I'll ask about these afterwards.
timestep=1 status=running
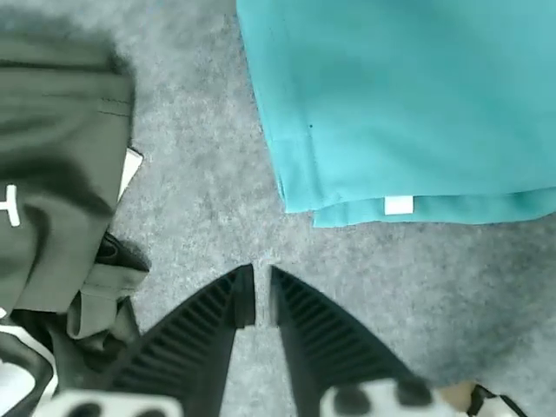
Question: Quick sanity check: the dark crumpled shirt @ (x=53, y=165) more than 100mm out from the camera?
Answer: Yes

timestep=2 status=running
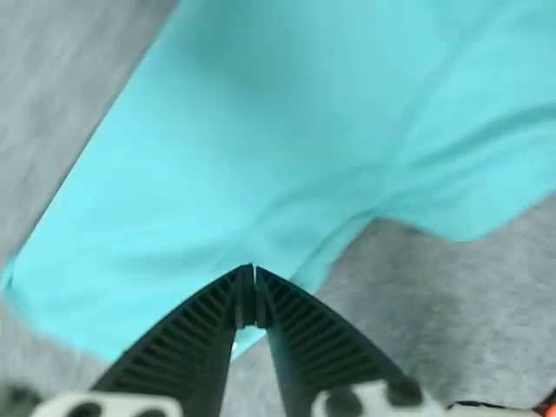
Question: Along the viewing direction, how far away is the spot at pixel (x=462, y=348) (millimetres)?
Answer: About 237mm

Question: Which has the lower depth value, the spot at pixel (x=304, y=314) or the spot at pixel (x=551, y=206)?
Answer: The spot at pixel (x=304, y=314)

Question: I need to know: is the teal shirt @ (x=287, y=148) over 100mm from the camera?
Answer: Yes

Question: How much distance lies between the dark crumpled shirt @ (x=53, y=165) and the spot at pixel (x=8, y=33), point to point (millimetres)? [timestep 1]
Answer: About 59mm

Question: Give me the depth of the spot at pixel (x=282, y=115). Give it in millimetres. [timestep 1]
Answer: About 192mm

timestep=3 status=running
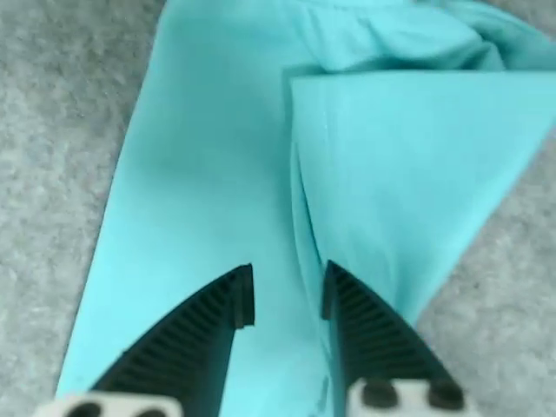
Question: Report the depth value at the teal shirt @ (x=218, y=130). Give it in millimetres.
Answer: About 153mm

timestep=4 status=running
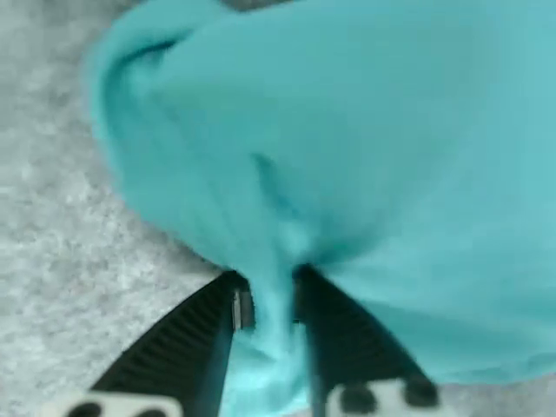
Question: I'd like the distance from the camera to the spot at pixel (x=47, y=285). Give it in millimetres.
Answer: About 101mm

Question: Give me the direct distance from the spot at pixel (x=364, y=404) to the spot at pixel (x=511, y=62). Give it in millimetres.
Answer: About 72mm

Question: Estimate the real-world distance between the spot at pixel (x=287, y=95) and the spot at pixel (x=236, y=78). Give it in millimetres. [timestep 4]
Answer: About 10mm

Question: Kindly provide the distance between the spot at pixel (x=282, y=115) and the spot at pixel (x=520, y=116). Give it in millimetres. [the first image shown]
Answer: About 116mm

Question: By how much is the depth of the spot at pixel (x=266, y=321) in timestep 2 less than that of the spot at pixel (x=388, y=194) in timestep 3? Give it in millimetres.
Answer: 24mm

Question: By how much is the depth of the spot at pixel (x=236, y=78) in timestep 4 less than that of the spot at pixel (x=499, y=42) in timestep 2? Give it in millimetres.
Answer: 120mm

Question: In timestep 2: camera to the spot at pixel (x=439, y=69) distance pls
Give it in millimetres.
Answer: About 198mm

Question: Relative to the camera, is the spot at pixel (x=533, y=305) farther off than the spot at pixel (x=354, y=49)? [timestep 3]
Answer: Yes

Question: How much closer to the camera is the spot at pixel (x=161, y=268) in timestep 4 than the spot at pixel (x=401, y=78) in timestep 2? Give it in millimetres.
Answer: 97mm

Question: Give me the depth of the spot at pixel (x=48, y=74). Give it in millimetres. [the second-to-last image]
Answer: About 150mm

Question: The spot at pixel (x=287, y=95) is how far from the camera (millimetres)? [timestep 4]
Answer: About 76mm

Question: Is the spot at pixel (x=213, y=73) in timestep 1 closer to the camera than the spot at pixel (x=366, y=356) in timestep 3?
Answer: No

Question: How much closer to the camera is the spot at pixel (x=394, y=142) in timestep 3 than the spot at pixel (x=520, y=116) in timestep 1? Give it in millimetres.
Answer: 59mm

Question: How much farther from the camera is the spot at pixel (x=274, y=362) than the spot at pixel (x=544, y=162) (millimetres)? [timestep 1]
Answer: About 44mm

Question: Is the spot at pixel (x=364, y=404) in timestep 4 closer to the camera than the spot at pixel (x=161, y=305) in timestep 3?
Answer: Yes

